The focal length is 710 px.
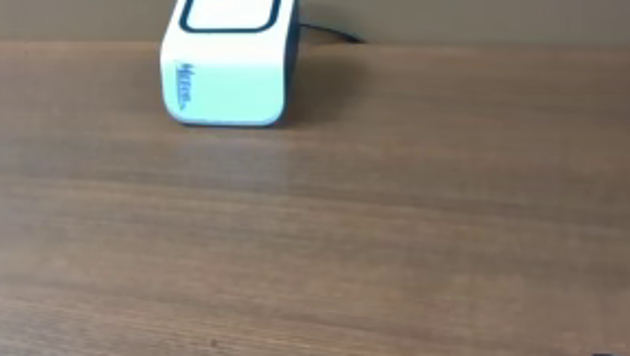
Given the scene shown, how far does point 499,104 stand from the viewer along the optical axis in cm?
52.9

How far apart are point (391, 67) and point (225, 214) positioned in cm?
23.1

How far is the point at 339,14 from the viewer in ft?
2.046

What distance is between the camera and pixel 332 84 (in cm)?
57.0

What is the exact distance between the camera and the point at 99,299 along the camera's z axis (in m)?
0.368

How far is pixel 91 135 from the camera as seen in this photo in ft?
1.696

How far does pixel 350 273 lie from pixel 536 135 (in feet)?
0.611

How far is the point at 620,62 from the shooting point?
0.578 m

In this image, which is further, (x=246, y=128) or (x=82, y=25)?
(x=82, y=25)

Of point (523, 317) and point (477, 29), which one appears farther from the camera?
point (477, 29)

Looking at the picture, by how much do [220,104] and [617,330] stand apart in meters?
0.288

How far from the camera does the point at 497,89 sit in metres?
0.549

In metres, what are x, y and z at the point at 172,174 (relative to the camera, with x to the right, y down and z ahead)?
(-0.095, -0.002, 0.468)

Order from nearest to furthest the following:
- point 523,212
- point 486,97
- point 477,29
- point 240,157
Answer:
point 523,212
point 240,157
point 486,97
point 477,29

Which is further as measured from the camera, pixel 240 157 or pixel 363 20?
pixel 363 20

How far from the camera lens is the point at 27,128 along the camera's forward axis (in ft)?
1.746

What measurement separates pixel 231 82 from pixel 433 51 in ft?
0.658

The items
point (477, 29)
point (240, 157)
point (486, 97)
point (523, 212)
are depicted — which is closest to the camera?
point (523, 212)

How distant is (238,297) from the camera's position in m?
0.368

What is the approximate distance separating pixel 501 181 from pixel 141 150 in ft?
0.788

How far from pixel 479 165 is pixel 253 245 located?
15.6 centimetres

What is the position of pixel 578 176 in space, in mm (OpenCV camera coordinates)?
(156, -2, 448)

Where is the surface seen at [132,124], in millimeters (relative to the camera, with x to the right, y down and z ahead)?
(-139, -41, 531)
